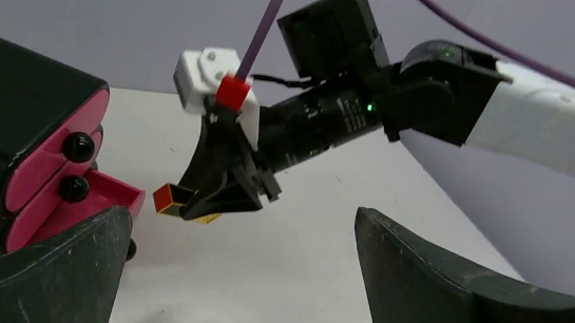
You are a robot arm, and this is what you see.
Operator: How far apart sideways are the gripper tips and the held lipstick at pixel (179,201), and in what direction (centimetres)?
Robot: Looks like 6.8 cm to the left.
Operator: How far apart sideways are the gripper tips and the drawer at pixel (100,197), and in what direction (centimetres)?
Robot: Looks like 19.6 cm to the left.
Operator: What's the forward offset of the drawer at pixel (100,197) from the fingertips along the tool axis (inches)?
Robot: 8.9 in more.
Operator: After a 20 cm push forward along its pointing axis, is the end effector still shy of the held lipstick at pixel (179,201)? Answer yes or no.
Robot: No.
